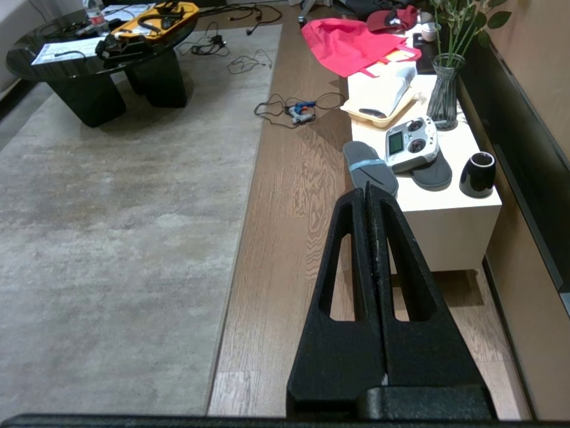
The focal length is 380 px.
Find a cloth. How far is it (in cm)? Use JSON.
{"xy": [347, 48], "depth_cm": 165.2}
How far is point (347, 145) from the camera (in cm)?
118.2
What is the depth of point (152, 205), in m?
1.688
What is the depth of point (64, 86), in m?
1.928
